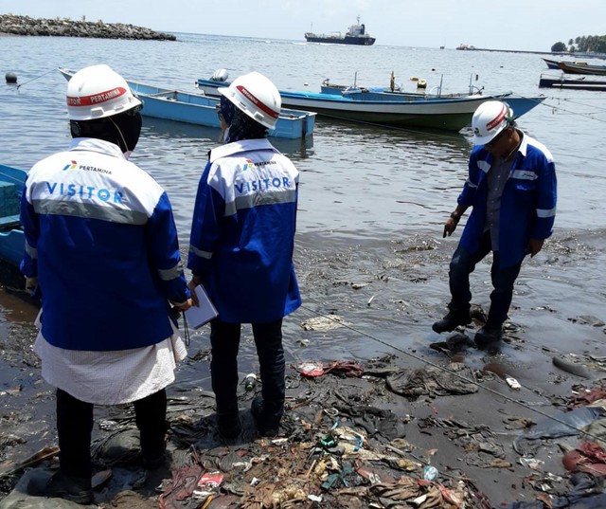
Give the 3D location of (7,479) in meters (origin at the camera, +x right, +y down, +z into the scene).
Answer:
(-1.64, 1.24, 3.30)

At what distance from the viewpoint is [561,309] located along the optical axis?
256 inches

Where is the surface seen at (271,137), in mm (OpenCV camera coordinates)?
(-974, -3577, 18359)

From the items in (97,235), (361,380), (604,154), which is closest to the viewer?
(97,235)

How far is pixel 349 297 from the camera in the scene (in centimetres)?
682

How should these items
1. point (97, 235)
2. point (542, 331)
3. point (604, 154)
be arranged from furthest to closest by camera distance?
point (604, 154), point (542, 331), point (97, 235)

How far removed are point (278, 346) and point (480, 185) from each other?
2.36 meters

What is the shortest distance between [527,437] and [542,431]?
0.14m

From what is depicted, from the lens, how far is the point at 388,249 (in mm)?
8898

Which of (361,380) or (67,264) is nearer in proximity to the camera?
(67,264)

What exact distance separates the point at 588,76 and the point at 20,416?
65.2 meters

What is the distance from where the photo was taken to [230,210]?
3.20 m

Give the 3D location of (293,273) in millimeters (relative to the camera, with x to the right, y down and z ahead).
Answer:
(-60, 115, 3623)

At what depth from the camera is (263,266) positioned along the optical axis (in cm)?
331

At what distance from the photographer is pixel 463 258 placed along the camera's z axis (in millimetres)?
5137

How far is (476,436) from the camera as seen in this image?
12.8ft

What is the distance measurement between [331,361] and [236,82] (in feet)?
8.84

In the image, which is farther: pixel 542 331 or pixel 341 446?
pixel 542 331

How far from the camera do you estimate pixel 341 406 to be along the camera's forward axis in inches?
164

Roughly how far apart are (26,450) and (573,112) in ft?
103

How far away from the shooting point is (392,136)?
68.9 ft

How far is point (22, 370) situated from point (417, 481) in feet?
10.8
